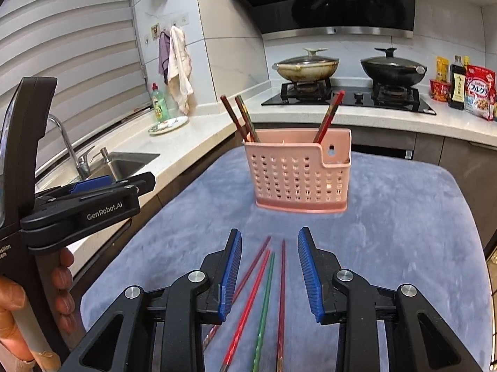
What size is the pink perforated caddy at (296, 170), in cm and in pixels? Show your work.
True size ~ 18.0 cm
Opposite edges: (250, 170), (349, 170)
Apparent size = 349 - 250 = 99 px
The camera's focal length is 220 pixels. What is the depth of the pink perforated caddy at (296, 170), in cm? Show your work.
Distance = focal length * true size / apparent size = 220 * 18.0 / 99 = 40.0 cm
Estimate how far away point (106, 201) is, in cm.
10.5
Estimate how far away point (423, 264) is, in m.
0.265
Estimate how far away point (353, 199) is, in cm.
42.6
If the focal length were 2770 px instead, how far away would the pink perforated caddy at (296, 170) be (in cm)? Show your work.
Distance = focal length * true size / apparent size = 2770 * 18.0 / 99 = 503.6 cm
